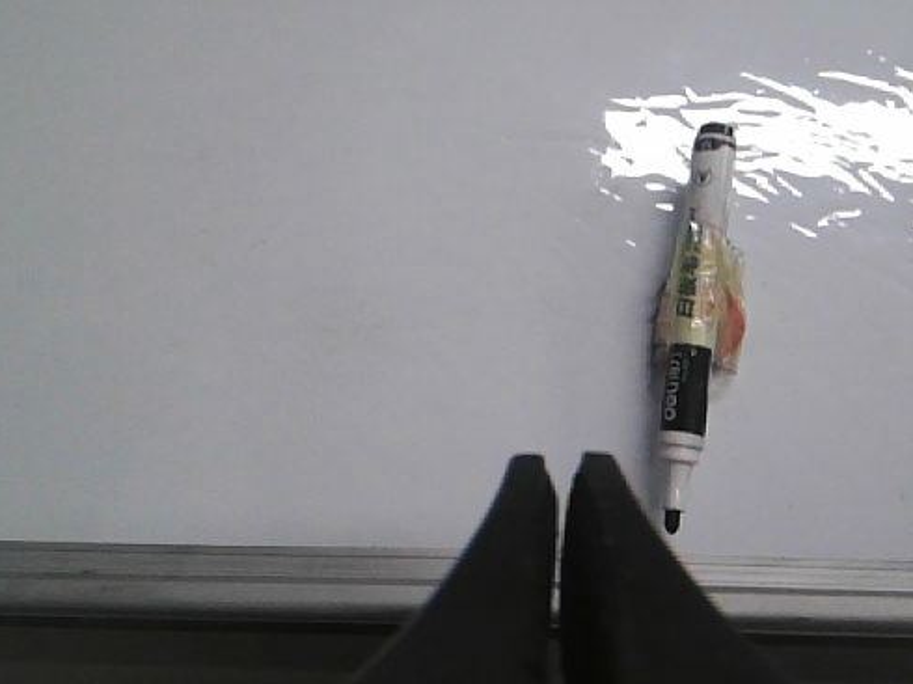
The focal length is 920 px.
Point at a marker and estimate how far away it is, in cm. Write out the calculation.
Position in the image: (712, 170)
Edge pixels: (670, 532), (711, 124)
Apparent span = √((711 − 670)² + (532 − 124)²) = 410 px
True span ≈ 13.6 cm
Depth = focal length × true span / apparent span = 920 × 13.6 / 410 = 30.5 cm
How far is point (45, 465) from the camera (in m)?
0.291
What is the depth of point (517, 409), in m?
0.302
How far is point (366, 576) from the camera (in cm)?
28.0
